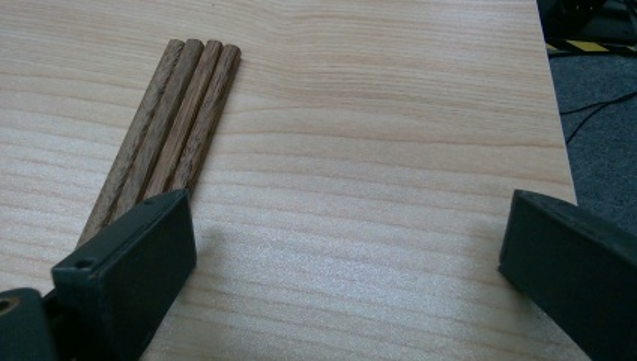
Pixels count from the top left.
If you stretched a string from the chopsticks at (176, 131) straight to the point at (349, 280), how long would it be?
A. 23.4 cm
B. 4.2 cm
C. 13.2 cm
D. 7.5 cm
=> D. 7.5 cm
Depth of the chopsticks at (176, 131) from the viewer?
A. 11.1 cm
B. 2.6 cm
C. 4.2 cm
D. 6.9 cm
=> A. 11.1 cm
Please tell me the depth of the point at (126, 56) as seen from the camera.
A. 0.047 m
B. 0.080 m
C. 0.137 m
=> C. 0.137 m
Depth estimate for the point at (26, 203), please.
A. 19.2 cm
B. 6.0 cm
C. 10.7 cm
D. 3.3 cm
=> C. 10.7 cm
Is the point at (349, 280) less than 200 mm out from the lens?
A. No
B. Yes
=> B. Yes
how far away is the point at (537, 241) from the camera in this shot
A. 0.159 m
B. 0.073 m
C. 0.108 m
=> B. 0.073 m
